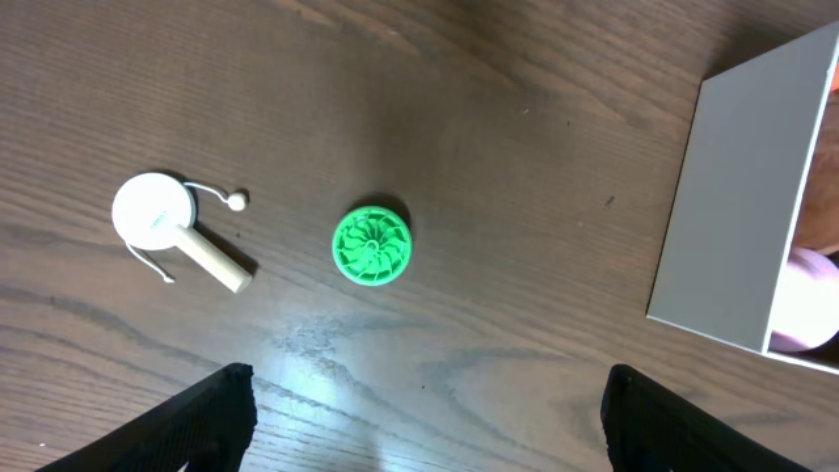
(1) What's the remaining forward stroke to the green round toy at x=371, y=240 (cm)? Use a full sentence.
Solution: Projected onto the approach axis, the distance from the fingertips to the green round toy at x=371, y=240 comes to 17.5 cm.
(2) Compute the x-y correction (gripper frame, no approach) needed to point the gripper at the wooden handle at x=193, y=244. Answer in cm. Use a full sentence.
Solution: To center the wooden handle at x=193, y=244 on the tool axis, the gripper moves 14.8 cm to the left and 5.4 cm down.
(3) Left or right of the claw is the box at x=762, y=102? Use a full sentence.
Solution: Relative to the end effector, the box at x=762, y=102 falls on the right.
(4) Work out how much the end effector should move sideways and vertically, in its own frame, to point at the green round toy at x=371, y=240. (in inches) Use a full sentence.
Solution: Aligning the claw with the green round toy at x=371, y=240 in the gripper's frame takes 1.3 in to the left and 2.0 in down.
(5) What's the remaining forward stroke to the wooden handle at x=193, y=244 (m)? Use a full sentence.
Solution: The forward offset of the wooden handle at x=193, y=244 from the gripper's fingertips along the approach axis is 0.174 m.
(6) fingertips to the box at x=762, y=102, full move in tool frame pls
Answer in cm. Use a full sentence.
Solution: The fingertips will meet the box at x=762, y=102 after a gripper-frame move of 21.3 cm to the right, 3.1 cm up and 20.4 cm forward.
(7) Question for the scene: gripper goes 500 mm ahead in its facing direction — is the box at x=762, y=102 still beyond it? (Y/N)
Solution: N
